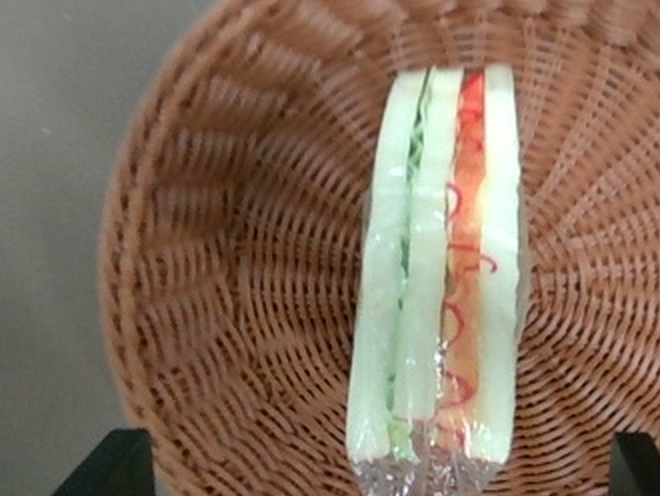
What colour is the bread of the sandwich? White, slightly greenish
What's the camera's distance to the wrapped sandwich located at <441, 285>? 237 mm.
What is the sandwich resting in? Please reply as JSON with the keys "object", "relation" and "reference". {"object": "sandwich", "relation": "in", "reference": "basket"}
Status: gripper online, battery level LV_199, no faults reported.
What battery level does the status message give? The status message gives a battery level of LV_199.
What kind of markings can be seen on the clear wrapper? The clear wrapper has thin, curving red marks running along it.
In this picture, how far from the camera is the point at <5, 65>? 352 mm.
Please report the distance between the lens and the point at <185, 427>. 329 mm.
Need to know if the point at <473, 325> is further from the camera than the point at <613, 191>. Return a boolean. False
